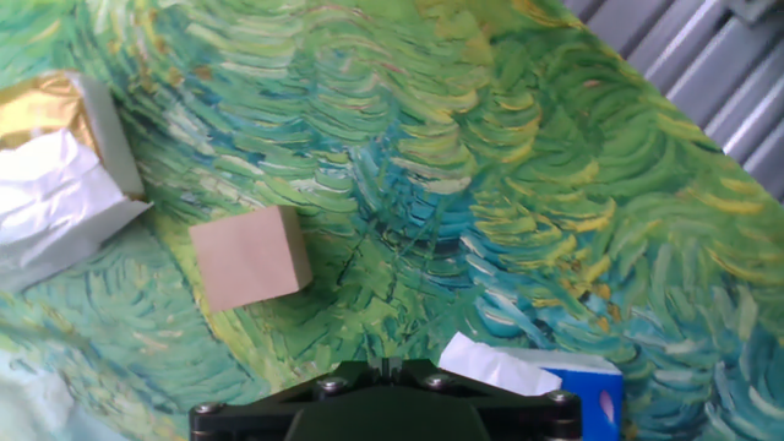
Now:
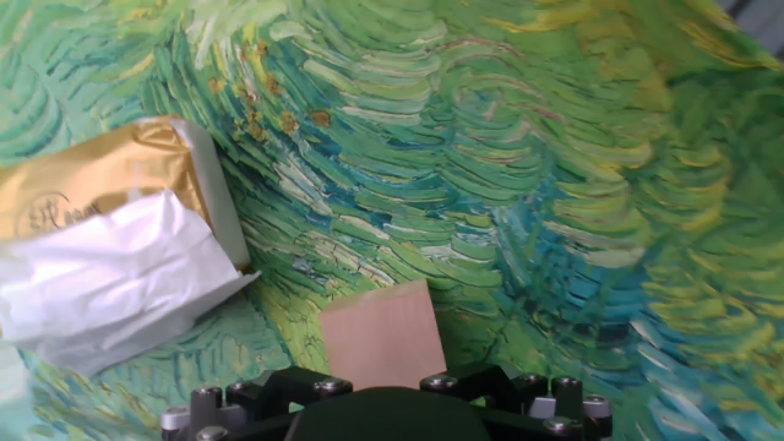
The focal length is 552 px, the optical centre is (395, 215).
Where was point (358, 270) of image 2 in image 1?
[238, 200]
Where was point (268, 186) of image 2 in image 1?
[159, 131]
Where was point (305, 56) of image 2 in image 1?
[188, 21]
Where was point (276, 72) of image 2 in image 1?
[164, 35]
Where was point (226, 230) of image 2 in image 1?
[117, 164]
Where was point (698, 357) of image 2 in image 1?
[514, 264]
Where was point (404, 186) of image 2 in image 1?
[275, 130]
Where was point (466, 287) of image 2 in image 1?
[328, 212]
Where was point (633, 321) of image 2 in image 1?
[463, 236]
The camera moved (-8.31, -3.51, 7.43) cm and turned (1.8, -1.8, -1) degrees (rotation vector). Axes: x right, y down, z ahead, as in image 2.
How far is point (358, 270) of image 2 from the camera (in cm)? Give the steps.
Same point in image 1: (238, 200)
Lens distortion: small
With the camera's turn undone = (238, 200) rotated by (-1.8, 1.8, 1) degrees = (257, 215)
Shift in x = 257 - 358 = -101 px
Pixels from centre = 257 - 395 = -138 px
Depth = (focal length × move right - pixels from centre × move ahead) / shift = (552 × (-8.31) - (-138) × 7.43) / (-101) = (-4587.12 - (-1025.34)) / (-101) = -3561.78 / (-101) = 35.3 cm
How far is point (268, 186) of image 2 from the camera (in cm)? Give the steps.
Same point in image 1: (159, 131)
Lens distortion: small
With the camera's turn undone = (159, 131) rotated by (-1.8, 1.8, 1) degrees = (182, 146)
Shift in x = 182 - 268 = -86 px
Pixels from centre = 182 - 395 = -213 px
Depth = (focal length × move right - pixels from centre × move ahead) / shift = (552 × (-8.31) - (-213) × 7.43) / (-86) = (-4587.12 - (-1582.59)) / (-86) = -3004.53 / (-86) = 34.9 cm
